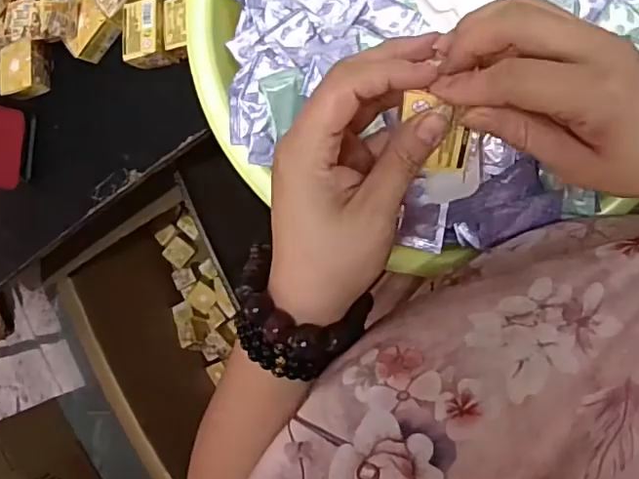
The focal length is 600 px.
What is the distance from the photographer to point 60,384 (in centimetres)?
137.0

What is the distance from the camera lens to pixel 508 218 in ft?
1.202

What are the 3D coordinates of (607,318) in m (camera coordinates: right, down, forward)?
(0.115, 0.036, 0.223)

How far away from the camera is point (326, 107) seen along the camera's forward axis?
253 mm

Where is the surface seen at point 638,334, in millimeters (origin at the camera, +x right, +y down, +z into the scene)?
(122, 42, 210)

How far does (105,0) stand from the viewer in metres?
0.485

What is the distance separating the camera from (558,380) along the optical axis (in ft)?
0.725

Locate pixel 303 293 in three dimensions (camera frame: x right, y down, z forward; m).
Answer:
(-0.008, 0.025, 0.283)

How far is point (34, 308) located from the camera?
1.365 metres

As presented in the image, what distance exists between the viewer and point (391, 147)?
0.269 meters

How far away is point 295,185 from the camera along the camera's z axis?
266 millimetres

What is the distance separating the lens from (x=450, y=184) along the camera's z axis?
13.87 inches
